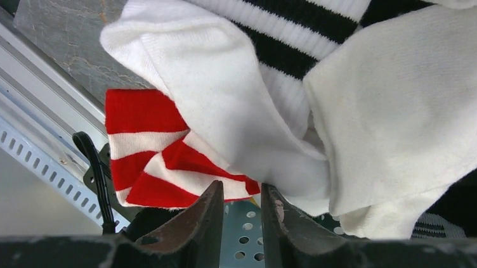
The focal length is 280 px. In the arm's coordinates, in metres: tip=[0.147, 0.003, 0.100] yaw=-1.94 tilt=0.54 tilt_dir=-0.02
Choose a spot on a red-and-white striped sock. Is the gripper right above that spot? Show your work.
Red-and-white striped sock: pixel (166, 164)
Spot straight below the gripper: (245, 176)
Error right in the picture ≈ -0.036 m
Error up in the picture ≈ 0.016 m
Picture right, in the arm's axes = (cos(yaw), sin(yaw)) = (cos(-1.94), sin(-1.94)) = (-0.361, -0.933)
Picture up, in the arm's axes = (-sin(yaw), cos(yaw)) = (0.933, -0.361)
Move = error right × picture right + error up × picture up = -0.036 × (-0.361, -0.933) + 0.016 × (0.933, -0.361) = (0.028, 0.028) m
New position = tip + move = (0.147, 0.003) + (0.028, 0.028) = (0.175, 0.031) m
Length of the move = √(0.028² + 0.028²) = 0.040 m
Lined up (within 0.02 m)? 0.040 ≥ 0.02, so no
